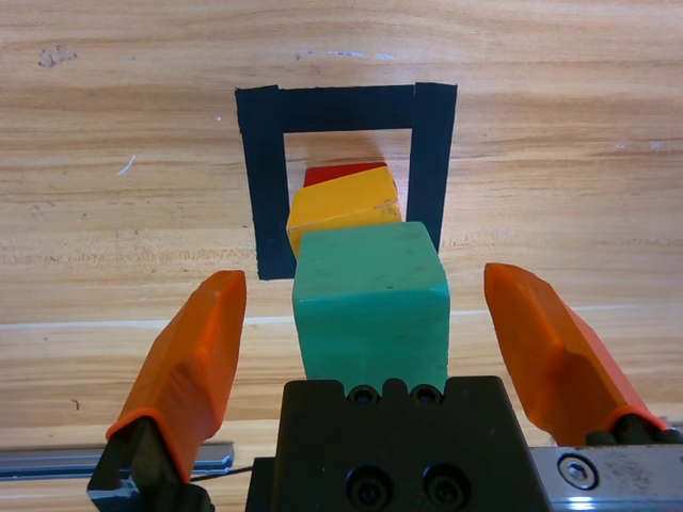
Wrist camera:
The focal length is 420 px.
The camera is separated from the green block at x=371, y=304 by 105 mm.
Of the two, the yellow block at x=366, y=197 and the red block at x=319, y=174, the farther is the red block.
